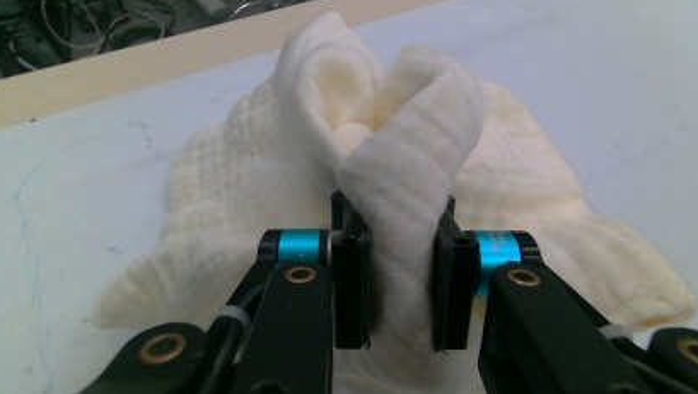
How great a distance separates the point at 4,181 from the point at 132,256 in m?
0.096

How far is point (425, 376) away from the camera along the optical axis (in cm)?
8.7

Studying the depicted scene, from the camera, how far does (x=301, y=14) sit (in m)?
0.322

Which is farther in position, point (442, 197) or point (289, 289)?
point (442, 197)

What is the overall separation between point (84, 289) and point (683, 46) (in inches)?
18.48

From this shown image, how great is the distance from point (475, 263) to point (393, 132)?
38 mm

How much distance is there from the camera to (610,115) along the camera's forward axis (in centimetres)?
26.3

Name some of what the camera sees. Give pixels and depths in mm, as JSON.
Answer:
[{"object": "cream cloth", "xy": [401, 156], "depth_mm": 94}]

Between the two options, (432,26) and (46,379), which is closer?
(46,379)

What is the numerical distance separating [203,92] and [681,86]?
14.22 inches

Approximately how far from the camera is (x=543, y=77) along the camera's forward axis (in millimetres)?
283

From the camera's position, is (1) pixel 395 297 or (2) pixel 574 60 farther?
(2) pixel 574 60

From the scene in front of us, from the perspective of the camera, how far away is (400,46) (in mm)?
296

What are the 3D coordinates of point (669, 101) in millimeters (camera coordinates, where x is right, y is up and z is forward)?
(242, 72, 274)

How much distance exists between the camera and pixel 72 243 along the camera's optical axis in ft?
0.632

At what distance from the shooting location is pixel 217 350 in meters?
0.058

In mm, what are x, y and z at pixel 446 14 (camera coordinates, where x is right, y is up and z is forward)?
(86, 160, 324)

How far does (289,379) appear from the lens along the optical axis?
49 millimetres
